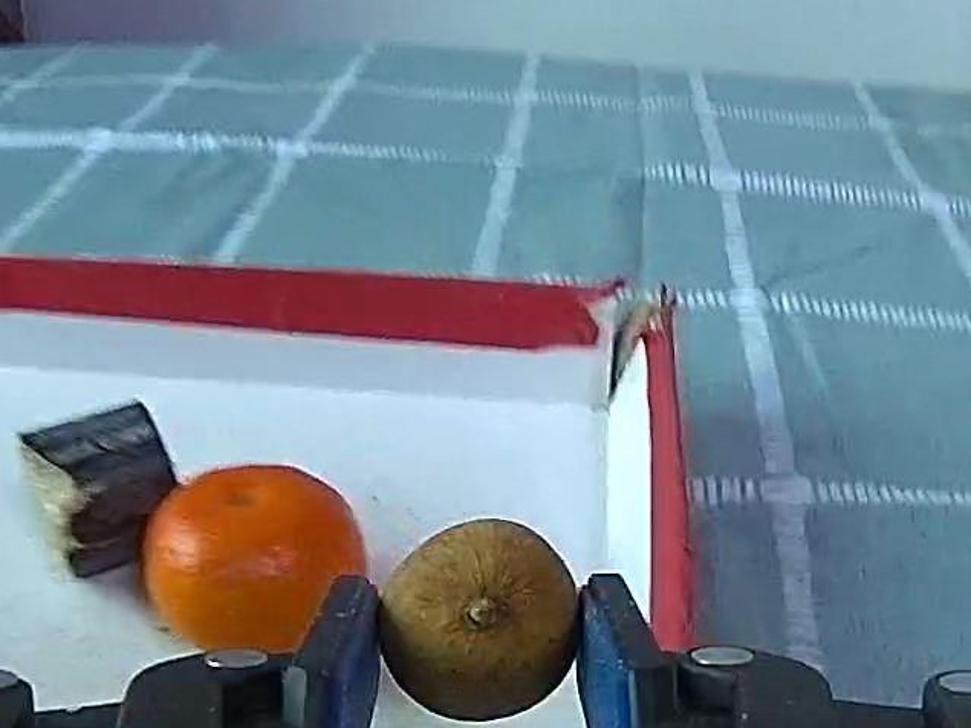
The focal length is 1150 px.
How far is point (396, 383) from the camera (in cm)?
31.1
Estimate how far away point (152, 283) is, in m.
0.311
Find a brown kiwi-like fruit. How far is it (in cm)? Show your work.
Pixel: (474, 612)
Opposite edges: (477, 520), (477, 719)
Size in pixels = 719 − 520 = 199 px
Physical size ≈ 2.5 cm
Depth = focal length × physical size / size in pixels = 1150 × 2.5 / 199 = 14.4 cm
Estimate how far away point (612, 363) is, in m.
0.307
